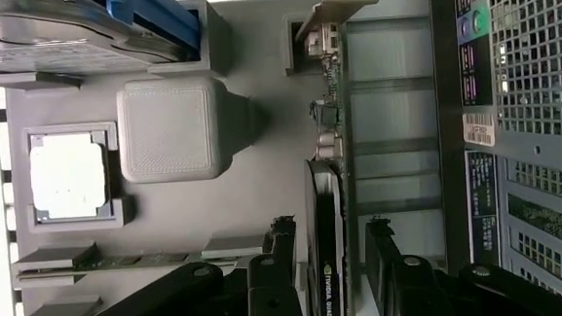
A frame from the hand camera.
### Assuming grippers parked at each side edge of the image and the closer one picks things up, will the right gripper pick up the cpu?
No.

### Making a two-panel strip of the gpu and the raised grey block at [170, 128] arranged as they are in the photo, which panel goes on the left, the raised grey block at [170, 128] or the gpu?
The raised grey block.

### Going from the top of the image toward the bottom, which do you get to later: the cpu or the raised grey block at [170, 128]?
The cpu.

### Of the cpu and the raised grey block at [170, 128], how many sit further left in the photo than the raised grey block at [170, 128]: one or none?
One.

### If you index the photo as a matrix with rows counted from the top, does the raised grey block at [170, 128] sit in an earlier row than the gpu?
Yes.

